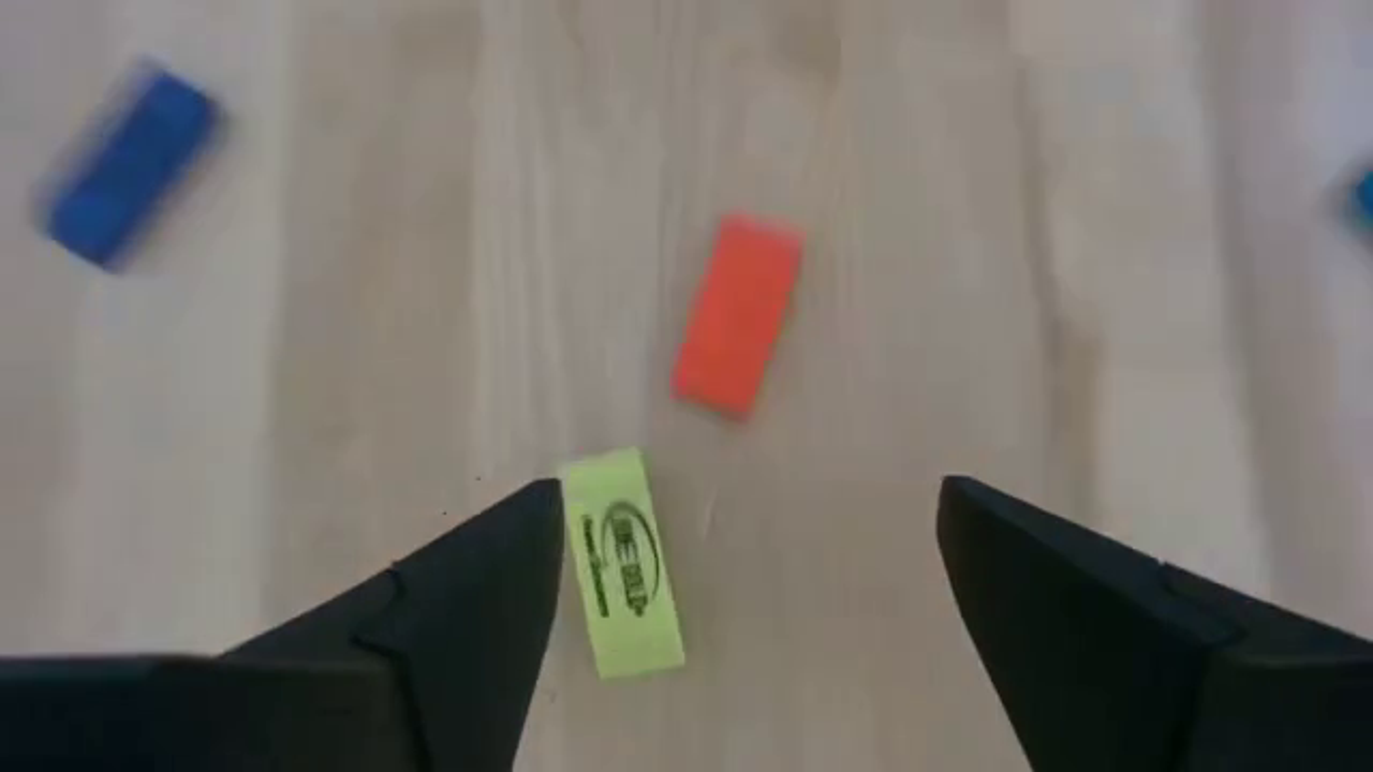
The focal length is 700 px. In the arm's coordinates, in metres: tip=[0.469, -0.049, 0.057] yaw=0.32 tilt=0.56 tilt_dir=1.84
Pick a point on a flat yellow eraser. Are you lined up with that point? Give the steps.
Flat yellow eraser: at (623, 562)
Spot straight below the gripper: (728, 522)
Offset right in the image ≈ -0.024 m
Offset up in the image ≈ -0.010 m
Image right, in the arm's axes = (cos(yaw), sin(yaw)) = (cos(0.32), sin(0.32)) = (0.949, 0.315)
Image up, in the arm's axes = (-sin(yaw), cos(yaw)) = (-0.315, 0.949)
Move = offset right × image right + offset up × image up = -0.024 × (0.949, 0.315) + (-0.010) × (-0.315, 0.949) = (-0.020, -0.017) m
Target = tip + move = (0.469, -0.049) + (-0.020, -0.017) = (0.449, -0.066) m
Length of the move = √((-0.020)² + (-0.017)²) = 0.026 m
Lined up (within 0.02 m)? 0.026 ≥ 0.02, so no
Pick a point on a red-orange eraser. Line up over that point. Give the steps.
Red-orange eraser: at (739, 316)
Spot straight below the gripper: (728, 522)
Offset right in the image ≈ 0.002 m
Offset up in the image ≈ 0.048 m
Image right, in the arm's axes = (cos(yaw), sin(yaw)) = (cos(0.32), sin(0.32)) = (0.949, 0.315)
Image up, in the arm's axes = (-sin(yaw), cos(yaw)) = (-0.315, 0.949)
Move = offset right × image right + offset up × image up = 0.002 × (0.949, 0.315) + 0.048 × (-0.315, 0.949) = (-0.013, 0.046) m
Target = tip + move = (0.469, -0.049) + (-0.013, 0.046) = (0.456, -0.003) m
Length of the move = √((-0.013)² + 0.046²) = 0.048 m
Lined up before the move (within 0.02 m)? 0.048 ≥ 0.02, so no
